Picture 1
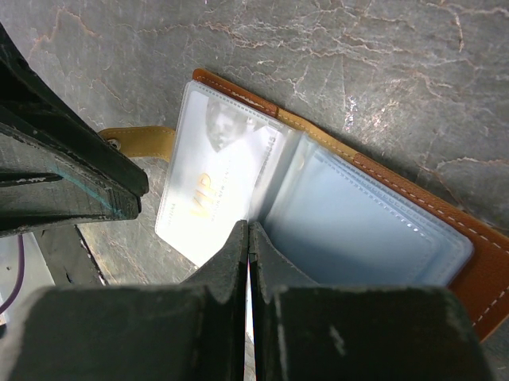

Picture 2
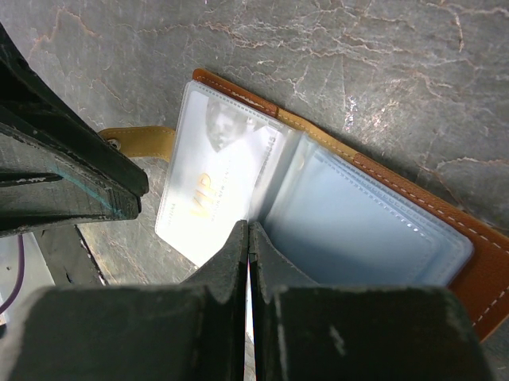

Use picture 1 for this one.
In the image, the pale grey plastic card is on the right.
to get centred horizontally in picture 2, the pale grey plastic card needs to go left.
